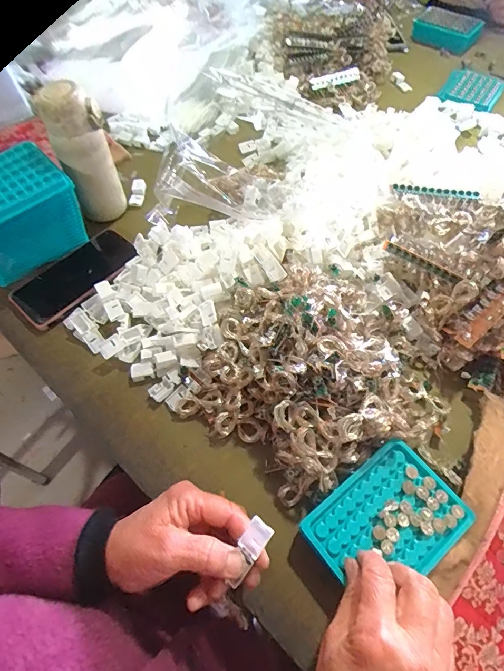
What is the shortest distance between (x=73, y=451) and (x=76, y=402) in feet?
2.588

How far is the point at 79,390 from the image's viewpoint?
1.440 ft

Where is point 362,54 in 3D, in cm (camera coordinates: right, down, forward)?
(21.6, -54.7, 74.6)

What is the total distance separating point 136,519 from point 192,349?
0.617 ft

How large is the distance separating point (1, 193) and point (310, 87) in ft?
1.932

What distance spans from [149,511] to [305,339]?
207 mm

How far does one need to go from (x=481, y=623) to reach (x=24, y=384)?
4.087 ft

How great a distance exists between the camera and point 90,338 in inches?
18.43

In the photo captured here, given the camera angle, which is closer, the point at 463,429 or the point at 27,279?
the point at 463,429

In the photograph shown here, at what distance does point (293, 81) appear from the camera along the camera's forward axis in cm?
72.5

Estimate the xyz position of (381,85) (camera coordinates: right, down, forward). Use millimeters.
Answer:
(254, -490, 750)

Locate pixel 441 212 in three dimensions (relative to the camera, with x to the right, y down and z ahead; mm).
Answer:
(253, -165, 514)

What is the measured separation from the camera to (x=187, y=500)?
316mm

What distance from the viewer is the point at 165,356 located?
0.440 metres

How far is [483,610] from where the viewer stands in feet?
1.081

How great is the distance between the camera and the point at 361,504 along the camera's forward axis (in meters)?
0.353

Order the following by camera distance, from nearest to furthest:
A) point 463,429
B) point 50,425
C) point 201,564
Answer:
1. point 201,564
2. point 463,429
3. point 50,425

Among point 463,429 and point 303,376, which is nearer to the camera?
point 303,376

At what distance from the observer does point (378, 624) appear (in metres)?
0.245

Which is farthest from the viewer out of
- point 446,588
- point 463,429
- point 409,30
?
point 409,30

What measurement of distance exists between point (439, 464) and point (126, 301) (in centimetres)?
39.3

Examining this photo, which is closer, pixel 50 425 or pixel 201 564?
pixel 201 564

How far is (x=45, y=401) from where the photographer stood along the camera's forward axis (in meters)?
1.200
